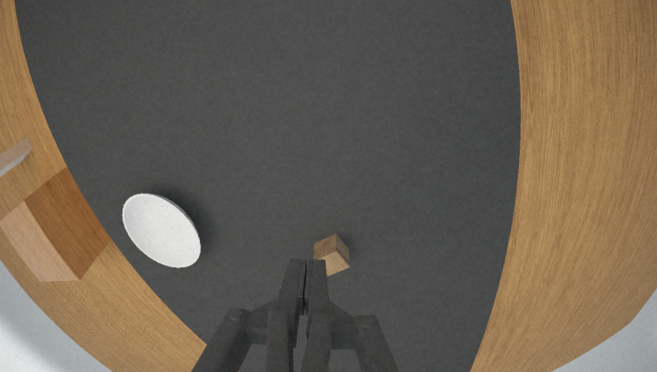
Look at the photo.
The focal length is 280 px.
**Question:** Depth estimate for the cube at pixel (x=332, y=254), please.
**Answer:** 0.293 m

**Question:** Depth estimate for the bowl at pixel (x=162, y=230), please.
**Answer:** 0.317 m

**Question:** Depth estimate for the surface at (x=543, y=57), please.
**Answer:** 0.703 m

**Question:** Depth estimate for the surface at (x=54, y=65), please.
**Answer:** 0.200 m

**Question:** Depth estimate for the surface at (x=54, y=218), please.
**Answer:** 0.698 m

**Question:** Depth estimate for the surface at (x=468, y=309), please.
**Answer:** 0.404 m

